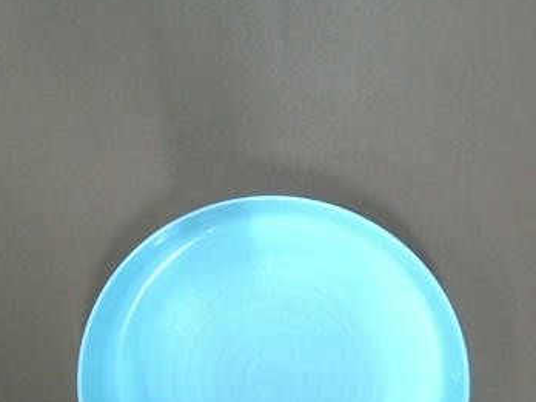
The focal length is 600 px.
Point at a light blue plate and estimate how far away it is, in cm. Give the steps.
Location: (267, 319)
Edges: (84, 337), (468, 364)
Size in the image = √((468 − 84)² + (364 − 337)²) = 385 px
True size ≈ 18.3 cm
Distance = focal length × true size / size in the image = 600 × 18.3 / 385 = 28.5 cm
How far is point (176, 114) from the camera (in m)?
0.282
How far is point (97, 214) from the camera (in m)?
0.290
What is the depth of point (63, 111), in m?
0.282
